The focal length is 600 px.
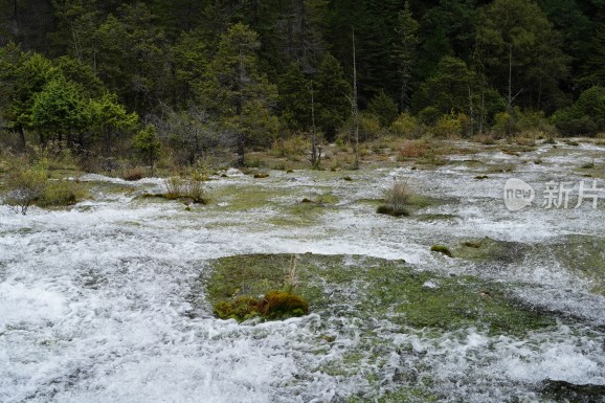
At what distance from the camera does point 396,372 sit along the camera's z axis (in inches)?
204

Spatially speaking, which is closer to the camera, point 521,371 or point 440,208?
point 521,371

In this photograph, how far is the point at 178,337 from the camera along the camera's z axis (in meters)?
5.86

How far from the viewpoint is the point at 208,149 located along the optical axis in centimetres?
2202

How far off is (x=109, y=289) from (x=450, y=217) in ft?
22.8

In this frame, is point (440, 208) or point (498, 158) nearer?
point (440, 208)

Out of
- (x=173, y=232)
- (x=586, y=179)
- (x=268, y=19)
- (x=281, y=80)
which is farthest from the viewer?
(x=268, y=19)

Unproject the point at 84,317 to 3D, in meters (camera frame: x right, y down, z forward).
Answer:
(-2.26, 1.20, 6.28)

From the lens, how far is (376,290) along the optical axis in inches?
283

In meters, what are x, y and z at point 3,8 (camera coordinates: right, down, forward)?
(-19.32, -12.46, 39.06)

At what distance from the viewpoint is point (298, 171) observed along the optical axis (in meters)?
19.7

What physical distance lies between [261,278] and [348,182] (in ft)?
30.8

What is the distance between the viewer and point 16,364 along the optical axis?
17.2 feet

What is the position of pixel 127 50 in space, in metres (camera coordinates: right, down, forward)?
(-8.53, -7.35, 29.29)

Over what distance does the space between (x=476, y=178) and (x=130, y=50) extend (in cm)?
1930

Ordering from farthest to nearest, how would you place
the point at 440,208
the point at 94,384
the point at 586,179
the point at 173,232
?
the point at 586,179 → the point at 440,208 → the point at 173,232 → the point at 94,384

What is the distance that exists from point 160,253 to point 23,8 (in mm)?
38505

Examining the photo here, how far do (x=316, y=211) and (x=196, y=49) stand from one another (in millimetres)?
20211

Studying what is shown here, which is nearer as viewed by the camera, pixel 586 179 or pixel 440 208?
pixel 440 208

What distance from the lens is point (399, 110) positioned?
44.0 meters

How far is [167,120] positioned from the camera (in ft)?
75.5

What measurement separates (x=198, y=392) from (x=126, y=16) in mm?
30678

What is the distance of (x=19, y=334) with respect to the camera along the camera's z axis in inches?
231
